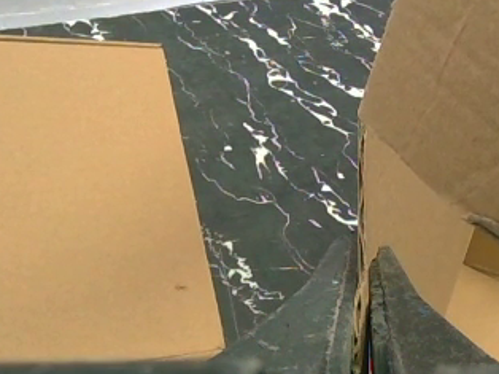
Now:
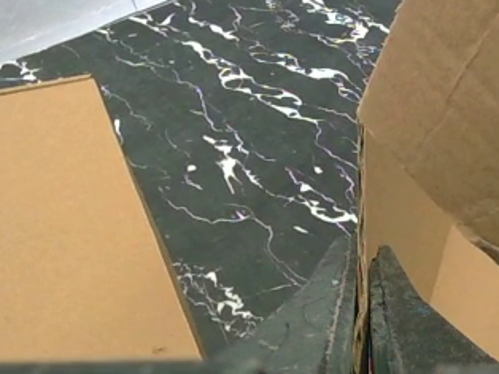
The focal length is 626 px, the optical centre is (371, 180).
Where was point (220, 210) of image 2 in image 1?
[246, 190]
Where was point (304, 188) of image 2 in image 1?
[325, 188]
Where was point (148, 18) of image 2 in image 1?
[213, 10]
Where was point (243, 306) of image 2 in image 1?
[252, 277]
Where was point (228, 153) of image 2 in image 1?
[262, 143]
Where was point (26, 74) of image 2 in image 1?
[96, 33]
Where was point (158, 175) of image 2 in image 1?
[196, 147]
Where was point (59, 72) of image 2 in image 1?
[126, 38]
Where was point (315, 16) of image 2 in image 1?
[362, 42]
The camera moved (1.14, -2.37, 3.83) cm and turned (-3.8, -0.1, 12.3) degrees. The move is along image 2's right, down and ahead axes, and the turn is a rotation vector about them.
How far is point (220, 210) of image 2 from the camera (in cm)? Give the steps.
In image 1: (246, 190)
Lens distortion: small
With the camera's turn undone = (246, 190) rotated by (3.8, 0.1, -12.3) degrees = (248, 175)
Disparity in y = 175 - 210 = -35 px
Pixels from centre = 175 - 180 = -5 px
Depth = (focal length * move down - pixels from centre * move ahead) / disparity = (626 * (-2.37) - (-5) * 3.83) / (-35) = (-1483.62 - (-19.15)) / (-35) = -1464.47 / (-35) = 41.8 cm
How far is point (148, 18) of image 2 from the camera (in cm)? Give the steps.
In image 1: (213, 10)
Lens distortion: small
With the camera's turn undone = (213, 10) rotated by (3.8, 0.1, -12.3) degrees = (174, 3)
Disparity in x = 174 - 148 = 26 px
Pixels from centre = 174 - 371 = -197 px
Depth = (focal length * move right - pixels from centre * move ahead) / disparity = (626 * 1.14 - (-197) * 3.83) / 26 = (713.64 - (-754.51)) / 26 = 1468.15 / 26 = 56.5 cm
